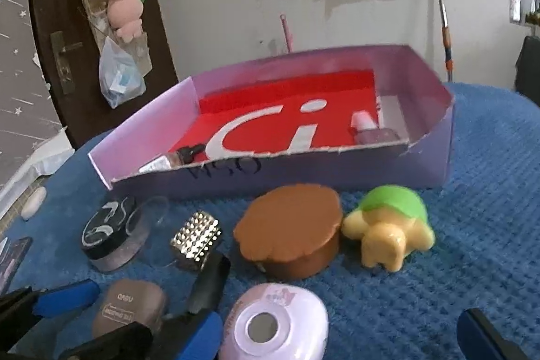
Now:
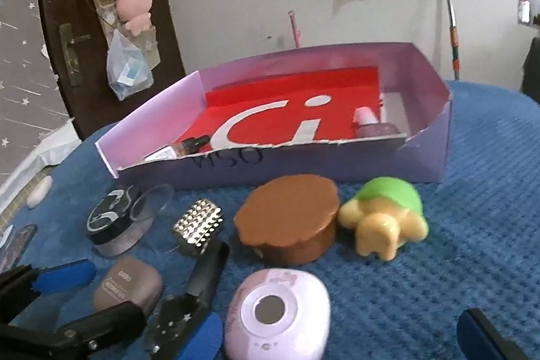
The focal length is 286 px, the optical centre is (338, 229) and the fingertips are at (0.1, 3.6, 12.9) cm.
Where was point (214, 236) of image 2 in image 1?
[213, 250]
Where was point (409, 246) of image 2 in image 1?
[415, 256]
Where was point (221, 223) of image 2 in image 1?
[220, 236]
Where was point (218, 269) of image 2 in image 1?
[220, 284]
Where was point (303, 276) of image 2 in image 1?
[301, 292]
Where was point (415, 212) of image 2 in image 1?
[421, 221]
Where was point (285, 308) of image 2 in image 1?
[277, 326]
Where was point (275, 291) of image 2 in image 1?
[269, 308]
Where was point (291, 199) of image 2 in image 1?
[293, 210]
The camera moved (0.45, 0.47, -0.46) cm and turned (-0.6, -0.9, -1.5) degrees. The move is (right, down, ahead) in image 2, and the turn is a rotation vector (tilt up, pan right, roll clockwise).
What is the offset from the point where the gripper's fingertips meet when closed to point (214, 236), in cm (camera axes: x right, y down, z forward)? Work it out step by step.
Same point in image 1: (213, 250)
Lens distortion: small
Without the rotation = (213, 250) rotated by (0.6, 0.9, 1.5) degrees = (218, 244)
Disparity in y = 244 − 236 = 8 px, too small to triangulate
Depth ≈ 16.1 cm
Right of the camera ≈ -7.5 cm
Down from the camera ≈ 0.4 cm
From the fingertips = (right, down, depth) − fingertips = (-7.5, 0.4, 16.1) − (0.1, 3.6, 12.9) = (-7.6, -3.2, 3.2) cm
Would the fingertips close on that exact spot? no
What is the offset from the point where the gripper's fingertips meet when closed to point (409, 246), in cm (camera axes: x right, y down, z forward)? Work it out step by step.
Same point in image 1: (415, 256)
Lens distortion: small
Without the rotation = (415, 256) rotated by (0.6, 0.9, 1.5) degrees = (419, 255)
Disparity in x = 419 − 409 = 10 px
Pixels from centre = 419 − 338 = 81 px
Depth = (focal length × move right − pixels from centre × move ahead) / disparity = (286 × 0.45 − 81 × (-0.46)) / 10 = (128.7 − (-37.26)) / 10 = 165.96 / 10 = 16.6 cm
Right of the camera = (x − centre x) × depth / focal length = (409 − 338) × 16.6 / 286 = 4.1 cm
Down from the camera = (y − centre y) × depth / focal length = (246 − 229) × 16.6 / 286 = 1.0 cm
From the fingertips = (right, down, depth) − fingertips = (4.1, 1.0, 16.6) − (0.1, 3.6, 12.9) = (4.0, -2.6, 3.7) cm
Would the fingertips close on that exact spot? no
